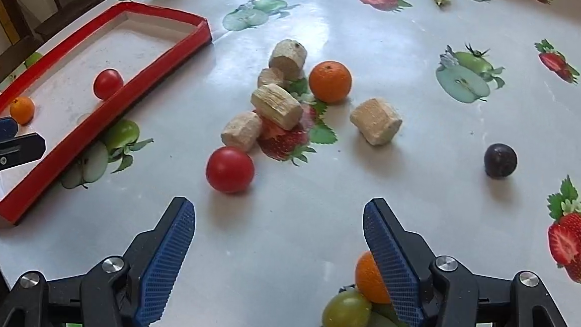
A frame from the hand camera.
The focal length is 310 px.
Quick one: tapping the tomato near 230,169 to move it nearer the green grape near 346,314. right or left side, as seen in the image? left
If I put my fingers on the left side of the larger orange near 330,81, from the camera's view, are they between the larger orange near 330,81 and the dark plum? no
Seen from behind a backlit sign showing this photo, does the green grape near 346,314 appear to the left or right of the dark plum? right
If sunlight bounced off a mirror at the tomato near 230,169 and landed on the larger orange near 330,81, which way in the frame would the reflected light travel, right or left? right
